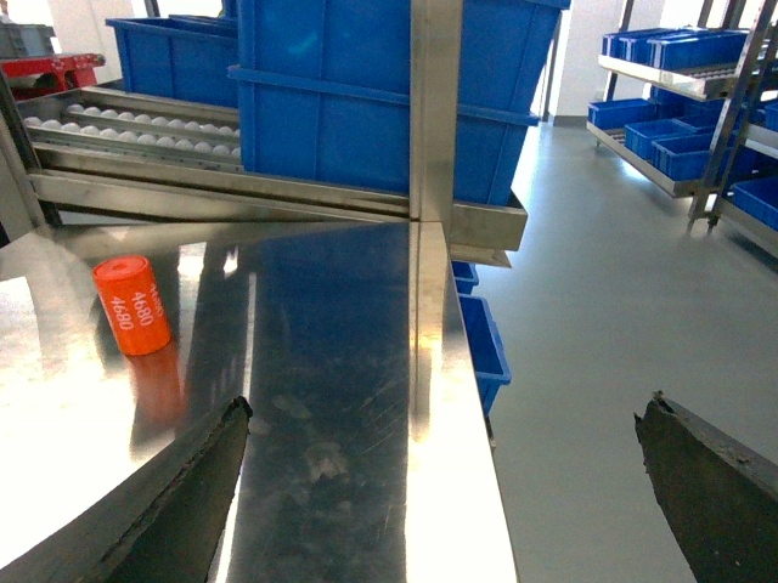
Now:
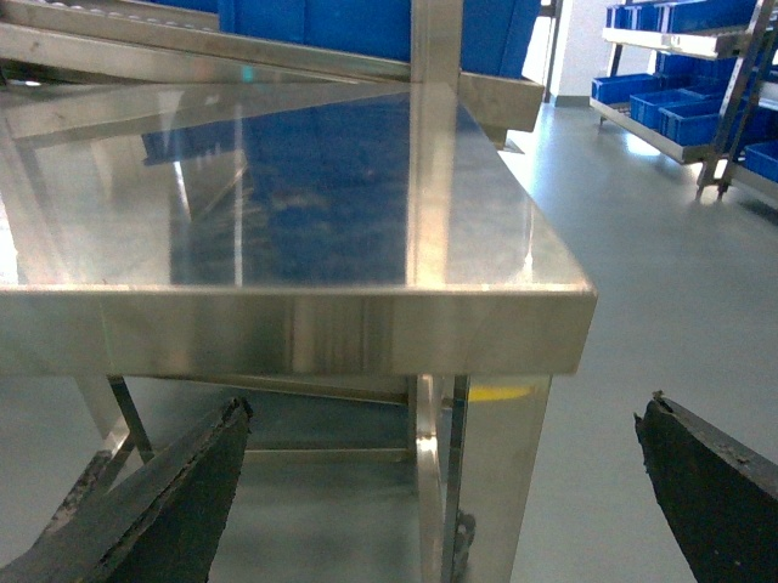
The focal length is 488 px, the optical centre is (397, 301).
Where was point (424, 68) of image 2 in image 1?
[421, 205]
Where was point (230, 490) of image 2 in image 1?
on the gripper
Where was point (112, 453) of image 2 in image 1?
hidden
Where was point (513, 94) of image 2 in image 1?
[500, 221]
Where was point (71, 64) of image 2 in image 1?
[115, 206]
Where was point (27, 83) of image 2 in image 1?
[76, 218]
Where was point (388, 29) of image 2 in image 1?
[390, 166]
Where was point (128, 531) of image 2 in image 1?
on the gripper
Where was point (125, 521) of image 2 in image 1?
on the gripper
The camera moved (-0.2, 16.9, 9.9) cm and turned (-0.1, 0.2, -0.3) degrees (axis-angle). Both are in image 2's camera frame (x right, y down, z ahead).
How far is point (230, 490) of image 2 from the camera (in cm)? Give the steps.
In image 1: it moves with the camera, so can't triangulate
Depth ≈ 9.5 cm
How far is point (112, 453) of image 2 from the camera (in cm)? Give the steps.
In image 1: hidden, so can't triangulate
Depth ≈ 87.7 cm
